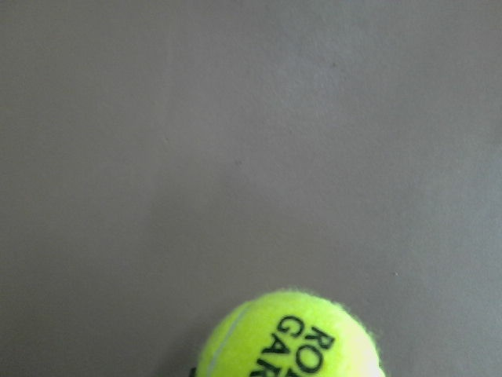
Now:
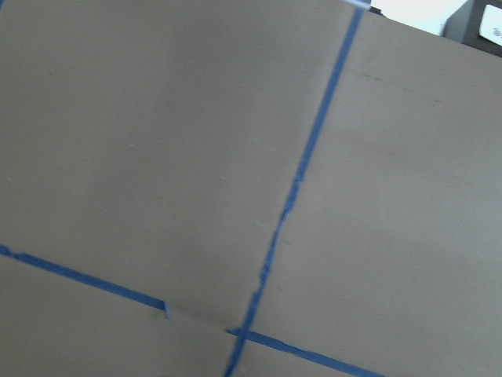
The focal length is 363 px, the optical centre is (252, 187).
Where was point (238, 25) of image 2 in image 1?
out of view
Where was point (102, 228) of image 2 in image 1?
out of view
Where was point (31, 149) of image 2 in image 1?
out of view
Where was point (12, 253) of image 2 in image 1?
out of view
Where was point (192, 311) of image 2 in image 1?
out of view
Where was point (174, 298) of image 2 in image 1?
out of view
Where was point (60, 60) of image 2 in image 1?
out of view
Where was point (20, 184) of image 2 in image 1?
out of view
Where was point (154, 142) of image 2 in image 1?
out of view
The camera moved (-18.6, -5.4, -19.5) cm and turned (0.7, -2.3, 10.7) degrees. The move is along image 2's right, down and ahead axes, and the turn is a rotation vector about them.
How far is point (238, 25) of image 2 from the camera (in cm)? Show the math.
In image 1: out of view, so can't triangulate
Estimated depth ≈ 42.7 cm
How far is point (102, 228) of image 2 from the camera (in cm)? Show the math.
In image 1: out of view, so can't triangulate
Estimated depth ≈ 39.4 cm
